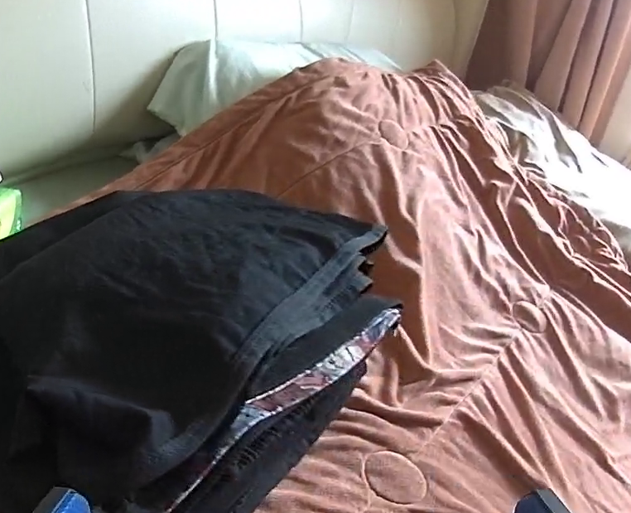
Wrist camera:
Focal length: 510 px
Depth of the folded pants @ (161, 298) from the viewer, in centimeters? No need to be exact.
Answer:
25cm
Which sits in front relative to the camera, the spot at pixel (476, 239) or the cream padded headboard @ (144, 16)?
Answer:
the cream padded headboard @ (144, 16)
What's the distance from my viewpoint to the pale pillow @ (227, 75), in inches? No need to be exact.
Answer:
26in
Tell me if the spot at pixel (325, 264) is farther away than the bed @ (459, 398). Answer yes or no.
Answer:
no
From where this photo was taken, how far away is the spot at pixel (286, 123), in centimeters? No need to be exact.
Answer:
63cm
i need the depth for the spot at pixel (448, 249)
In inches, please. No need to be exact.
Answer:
26in
